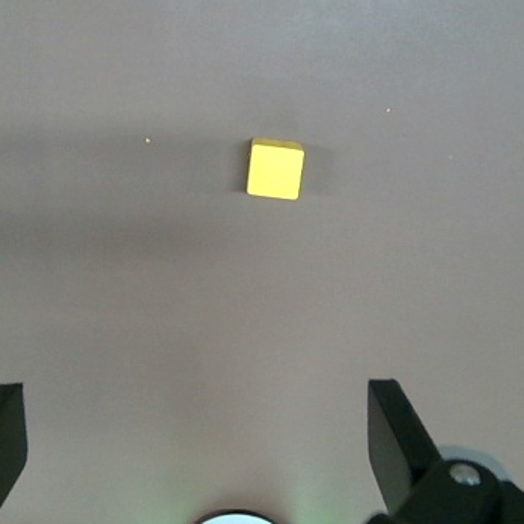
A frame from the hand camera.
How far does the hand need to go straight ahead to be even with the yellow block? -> ~39.8 centimeters.
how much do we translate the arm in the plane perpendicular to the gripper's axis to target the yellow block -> 5.5 centimeters right, 3.1 centimeters up.
